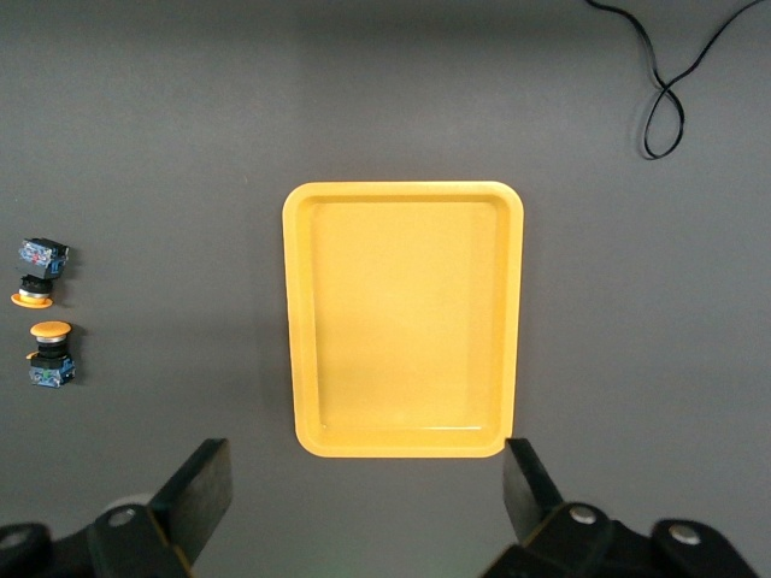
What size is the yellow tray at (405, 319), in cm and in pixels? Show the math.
Real size ≈ 33.3 cm
Edge pixels: (402, 182), (402, 456)
Apparent size = 456 − 182 = 274 px
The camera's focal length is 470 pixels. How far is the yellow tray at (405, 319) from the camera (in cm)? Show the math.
Distance = focal length × real size / apparent size = 470 × 33.3 / 274 = 57.1 cm
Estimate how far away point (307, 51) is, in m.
0.507
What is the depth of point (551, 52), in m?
0.500
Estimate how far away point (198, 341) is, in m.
0.583
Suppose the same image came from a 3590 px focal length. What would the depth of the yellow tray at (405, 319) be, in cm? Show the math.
Distance = focal length × real size / apparent size = 3590 × 33.3 / 274 = 436.3 cm
